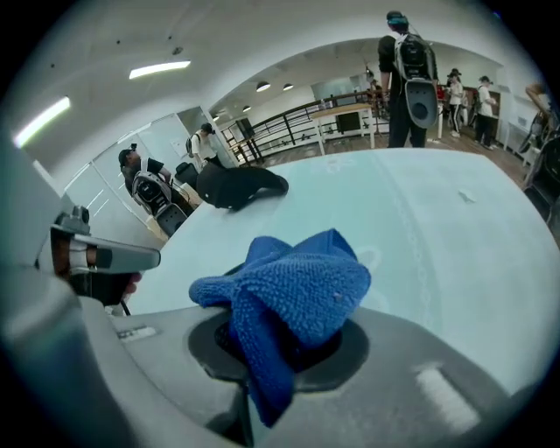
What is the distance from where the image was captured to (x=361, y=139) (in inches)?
86.56

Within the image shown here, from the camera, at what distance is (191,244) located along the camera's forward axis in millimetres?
344

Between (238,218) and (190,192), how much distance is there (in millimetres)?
2206

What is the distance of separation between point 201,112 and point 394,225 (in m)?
4.654

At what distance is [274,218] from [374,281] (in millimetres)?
212

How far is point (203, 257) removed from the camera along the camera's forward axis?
0.913 ft

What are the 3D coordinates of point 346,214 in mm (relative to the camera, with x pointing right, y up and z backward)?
(110, 19, -214)

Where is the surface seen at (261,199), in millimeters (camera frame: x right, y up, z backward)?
(-59, 72, -359)

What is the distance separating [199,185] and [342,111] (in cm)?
234.9

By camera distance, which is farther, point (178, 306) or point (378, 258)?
point (178, 306)

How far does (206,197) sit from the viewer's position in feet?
1.018

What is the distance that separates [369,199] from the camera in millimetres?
217

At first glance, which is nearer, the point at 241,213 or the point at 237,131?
the point at 241,213

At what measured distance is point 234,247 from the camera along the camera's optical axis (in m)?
0.263

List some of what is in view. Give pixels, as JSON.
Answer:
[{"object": "blue cloth", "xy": [293, 294]}]

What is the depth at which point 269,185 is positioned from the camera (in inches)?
11.60

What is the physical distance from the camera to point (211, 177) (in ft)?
0.905

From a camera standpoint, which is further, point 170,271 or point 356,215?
point 170,271
